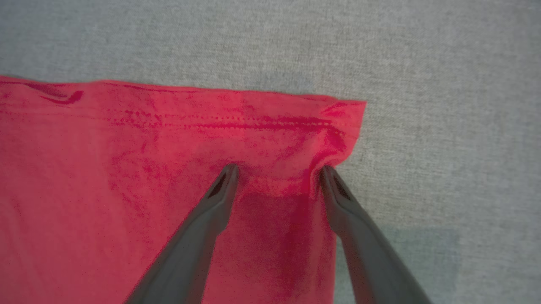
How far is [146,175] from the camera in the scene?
0.110 m

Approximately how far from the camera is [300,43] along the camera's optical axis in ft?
0.395

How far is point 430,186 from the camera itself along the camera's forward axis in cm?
11.2

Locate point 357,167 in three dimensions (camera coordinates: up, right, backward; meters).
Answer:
(-0.009, 0.049, -0.115)

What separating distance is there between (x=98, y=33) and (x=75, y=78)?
3.1 cm

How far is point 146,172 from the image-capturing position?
0.361ft

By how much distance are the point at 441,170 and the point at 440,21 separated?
8.8cm

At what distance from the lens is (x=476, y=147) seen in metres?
0.111

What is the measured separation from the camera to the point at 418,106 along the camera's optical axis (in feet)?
0.376

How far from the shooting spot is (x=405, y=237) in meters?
0.111

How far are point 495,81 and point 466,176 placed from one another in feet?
0.189

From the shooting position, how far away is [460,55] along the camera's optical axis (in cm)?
11.4

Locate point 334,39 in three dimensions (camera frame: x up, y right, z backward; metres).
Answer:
(0.065, 0.037, -0.119)

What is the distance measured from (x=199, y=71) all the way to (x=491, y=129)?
0.170 meters

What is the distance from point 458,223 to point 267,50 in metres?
0.144

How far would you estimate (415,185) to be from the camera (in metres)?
0.113

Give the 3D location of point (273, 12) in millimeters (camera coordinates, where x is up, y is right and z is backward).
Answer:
(83, 2, -122)

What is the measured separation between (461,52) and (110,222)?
22.7 cm
